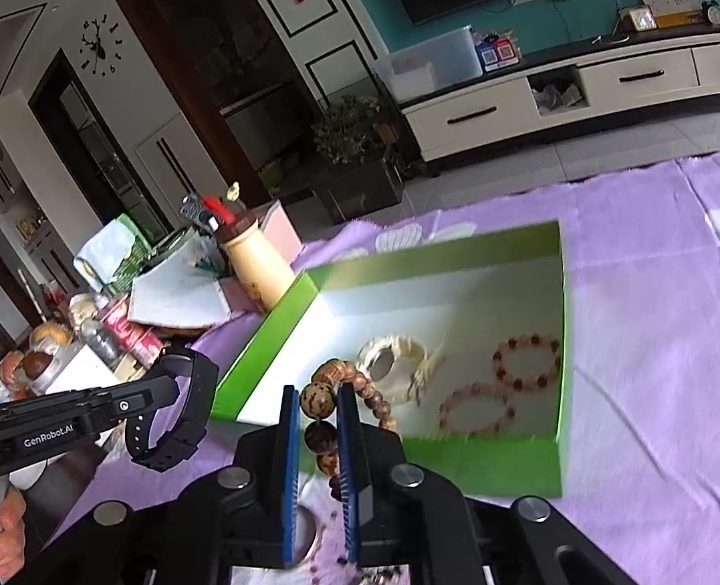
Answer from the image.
the spot at pixel (20, 101) range from camera: 2.68 m.
the spot at pixel (283, 164) range from camera: 3.42 m.
the spot at pixel (408, 150) range from camera: 2.00 m.
the spot at pixel (263, 530) range from camera: 0.07 m.
